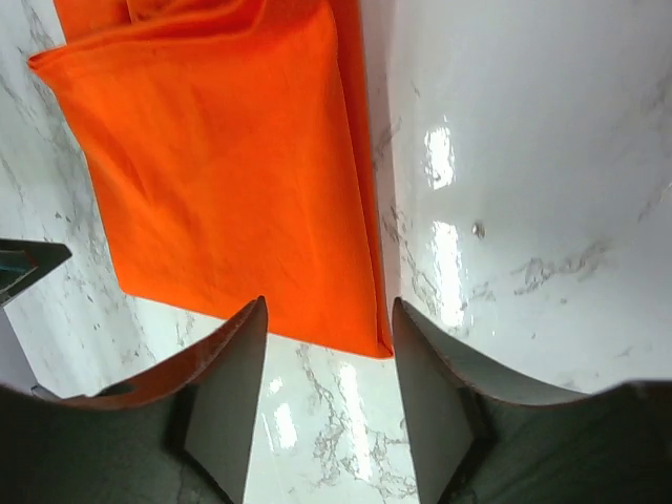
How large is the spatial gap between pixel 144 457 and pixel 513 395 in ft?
0.188

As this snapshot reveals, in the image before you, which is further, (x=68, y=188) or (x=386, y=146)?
(x=68, y=188)

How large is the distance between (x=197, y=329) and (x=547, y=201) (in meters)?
0.270

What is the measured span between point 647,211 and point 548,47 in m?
0.063

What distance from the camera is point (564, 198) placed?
0.147m

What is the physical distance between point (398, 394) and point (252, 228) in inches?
4.81

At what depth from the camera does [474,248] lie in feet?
0.569

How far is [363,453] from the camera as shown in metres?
0.263

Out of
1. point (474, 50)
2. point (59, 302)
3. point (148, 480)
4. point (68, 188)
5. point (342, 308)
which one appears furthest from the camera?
point (59, 302)

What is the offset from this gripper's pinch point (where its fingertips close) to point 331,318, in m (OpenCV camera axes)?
(0.000, 0.014, 0.070)

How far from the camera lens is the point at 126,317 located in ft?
1.307

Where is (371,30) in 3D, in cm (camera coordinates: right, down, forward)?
(1.5, -9.0, 16.6)

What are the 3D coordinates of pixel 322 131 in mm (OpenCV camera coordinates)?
(-5, -52, 176)

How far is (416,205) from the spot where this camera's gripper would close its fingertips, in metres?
0.065

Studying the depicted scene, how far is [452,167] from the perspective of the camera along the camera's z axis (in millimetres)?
167

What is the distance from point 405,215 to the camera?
0.611 feet

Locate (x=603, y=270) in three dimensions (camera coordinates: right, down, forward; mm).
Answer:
(98, 6, 148)

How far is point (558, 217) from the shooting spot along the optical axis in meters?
0.151

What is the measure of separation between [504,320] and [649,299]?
0.171 feet

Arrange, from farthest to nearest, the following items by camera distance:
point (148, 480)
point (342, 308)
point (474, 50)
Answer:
point (342, 308), point (474, 50), point (148, 480)

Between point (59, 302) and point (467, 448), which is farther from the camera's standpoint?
point (59, 302)

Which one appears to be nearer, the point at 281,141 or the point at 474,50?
the point at 474,50

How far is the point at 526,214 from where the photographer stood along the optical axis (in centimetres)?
15.7

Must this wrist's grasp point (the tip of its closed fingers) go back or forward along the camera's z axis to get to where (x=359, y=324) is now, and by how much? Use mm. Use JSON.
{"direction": "forward", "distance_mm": 61}

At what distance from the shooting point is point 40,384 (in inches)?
28.43

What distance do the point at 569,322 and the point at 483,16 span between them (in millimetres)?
119

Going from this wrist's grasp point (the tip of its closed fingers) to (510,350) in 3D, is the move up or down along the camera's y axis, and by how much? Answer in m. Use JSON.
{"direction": "down", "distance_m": 0.022}
